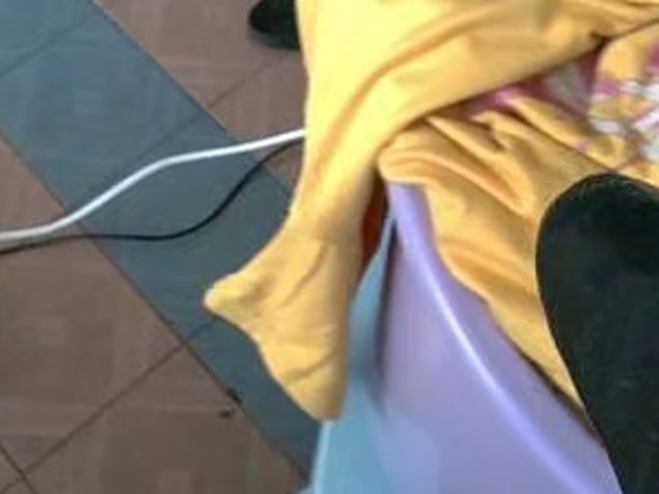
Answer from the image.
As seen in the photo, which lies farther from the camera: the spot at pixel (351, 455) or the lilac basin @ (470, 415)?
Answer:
the spot at pixel (351, 455)
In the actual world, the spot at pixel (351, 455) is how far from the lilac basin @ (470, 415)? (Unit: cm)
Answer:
30.2 centimeters
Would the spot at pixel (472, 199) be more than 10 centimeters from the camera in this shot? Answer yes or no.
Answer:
yes
